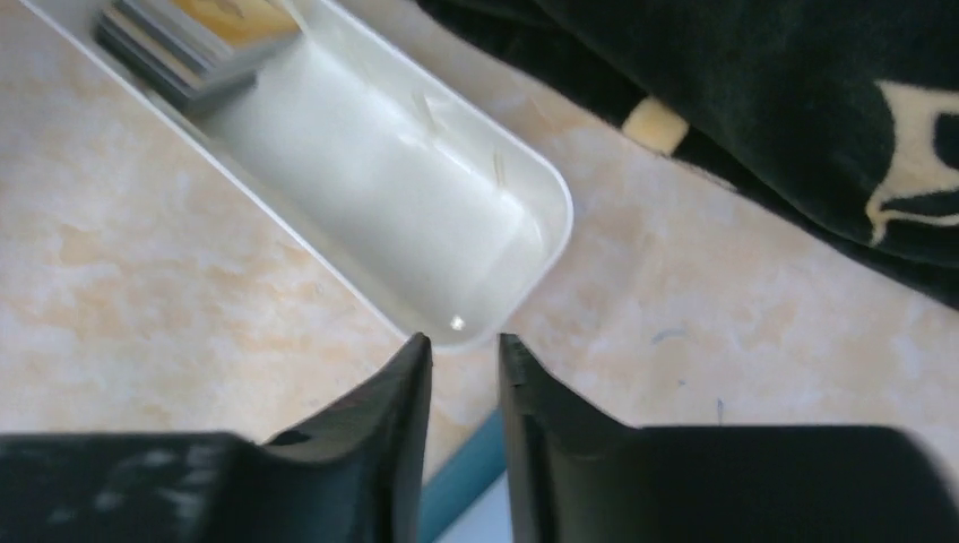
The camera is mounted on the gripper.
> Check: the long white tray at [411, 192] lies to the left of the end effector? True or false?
True.
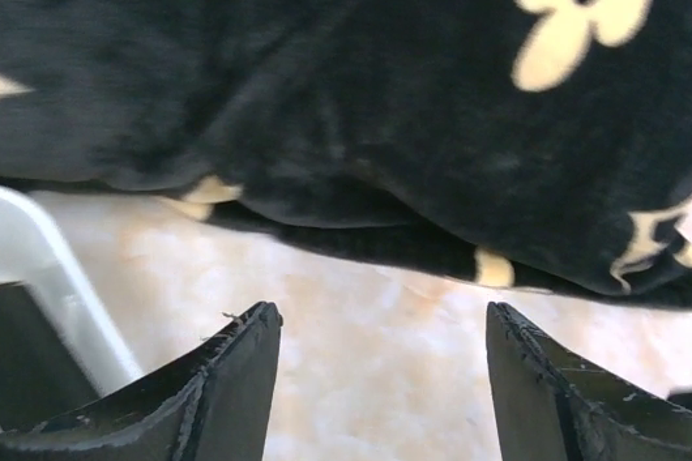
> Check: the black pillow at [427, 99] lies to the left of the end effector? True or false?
False.
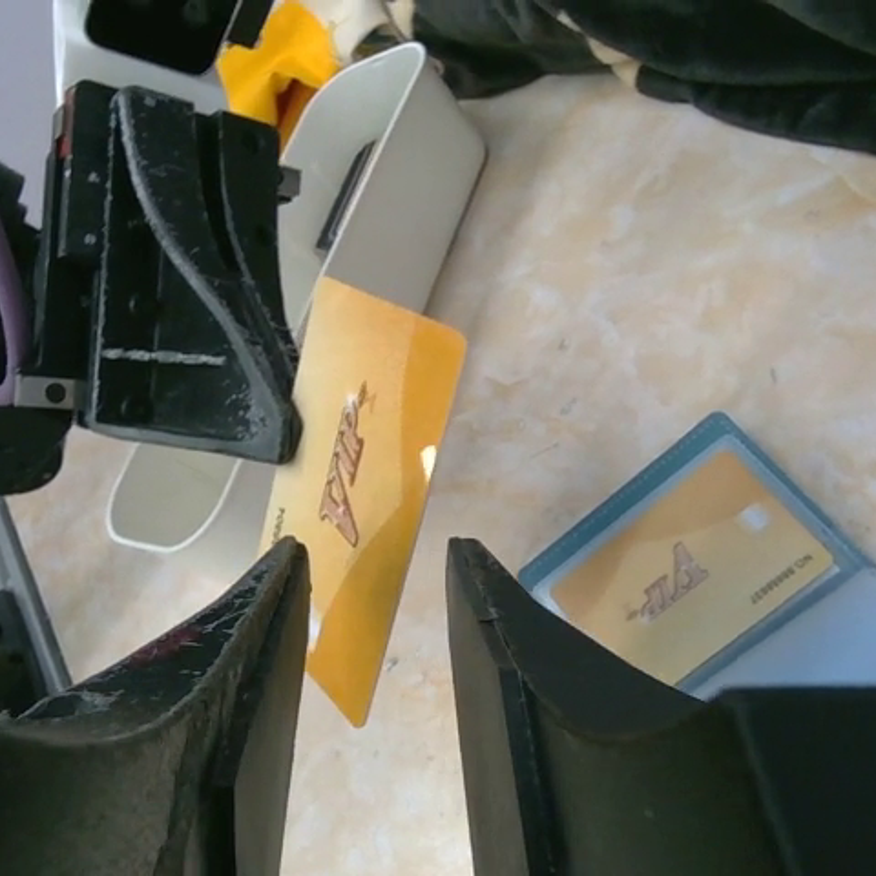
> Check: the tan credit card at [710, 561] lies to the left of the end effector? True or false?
False.
